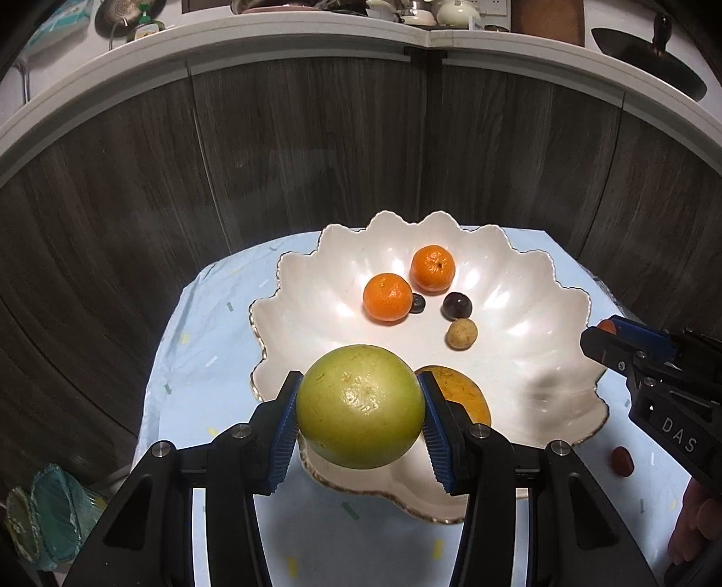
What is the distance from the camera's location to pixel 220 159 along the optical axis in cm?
32.3

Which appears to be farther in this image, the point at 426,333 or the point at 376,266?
the point at 376,266

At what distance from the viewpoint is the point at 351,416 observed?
7.7 cm

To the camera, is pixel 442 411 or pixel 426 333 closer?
pixel 442 411

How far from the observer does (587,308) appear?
0.193 m

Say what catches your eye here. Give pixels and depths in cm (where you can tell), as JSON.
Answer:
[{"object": "green basket", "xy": [47, 517]}, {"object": "large yellow-green round fruit", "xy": [361, 407], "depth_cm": 7.8}, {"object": "small red fruit", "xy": [622, 460]}, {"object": "white scalloped bowl", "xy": [537, 287], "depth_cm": 24.6}]

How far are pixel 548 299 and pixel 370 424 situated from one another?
9.55 inches

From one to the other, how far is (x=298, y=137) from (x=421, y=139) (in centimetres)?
29.4

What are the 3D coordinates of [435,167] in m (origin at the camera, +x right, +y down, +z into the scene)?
(0.164, -0.277, 0.562)

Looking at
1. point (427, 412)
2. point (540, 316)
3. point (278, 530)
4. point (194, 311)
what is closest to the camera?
point (427, 412)

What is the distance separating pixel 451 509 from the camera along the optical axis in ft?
0.335

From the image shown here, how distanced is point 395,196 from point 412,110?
197 millimetres

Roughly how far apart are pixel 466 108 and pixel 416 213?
11.69 inches

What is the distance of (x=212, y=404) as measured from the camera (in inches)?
7.95

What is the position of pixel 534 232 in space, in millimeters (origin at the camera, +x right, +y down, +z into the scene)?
(285, -103, 395)

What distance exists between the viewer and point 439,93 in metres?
0.449

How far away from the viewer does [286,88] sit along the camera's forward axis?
31.9cm

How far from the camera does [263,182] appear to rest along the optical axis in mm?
388
